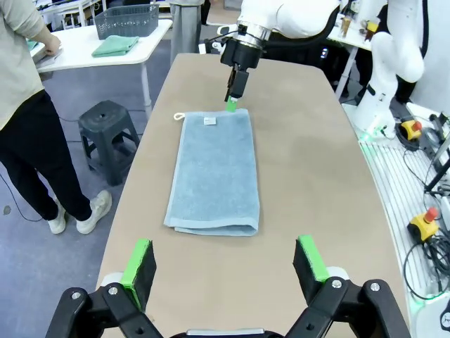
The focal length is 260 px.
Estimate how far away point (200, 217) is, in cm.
47.8
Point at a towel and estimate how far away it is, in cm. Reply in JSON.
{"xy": [213, 201], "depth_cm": 50.6}
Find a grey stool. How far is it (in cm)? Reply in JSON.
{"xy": [102, 124], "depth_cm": 129.6}
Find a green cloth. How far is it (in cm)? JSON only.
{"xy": [114, 46], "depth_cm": 94.0}
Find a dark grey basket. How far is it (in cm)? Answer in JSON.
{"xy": [136, 20], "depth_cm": 102.6}
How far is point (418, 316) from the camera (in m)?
0.454
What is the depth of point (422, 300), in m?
0.482
